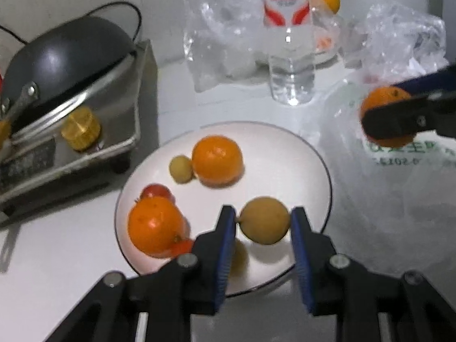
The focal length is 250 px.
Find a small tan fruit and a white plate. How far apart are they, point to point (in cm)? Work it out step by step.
Small tan fruit: pixel (265, 221), depth ≈ 11.2 cm
White plate: pixel (304, 150), depth ≈ 21.5 cm
Offset across the image ≈ 4.9 cm
Depth offset = 21.5 − 11.2 = 10.3 cm
Straight-line distance = √(offset across the image² + depth offset²) = √(4.9² + 10.3²) = 11.4 cm
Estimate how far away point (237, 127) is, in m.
0.251
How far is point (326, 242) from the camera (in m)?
0.092
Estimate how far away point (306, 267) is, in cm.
7.9
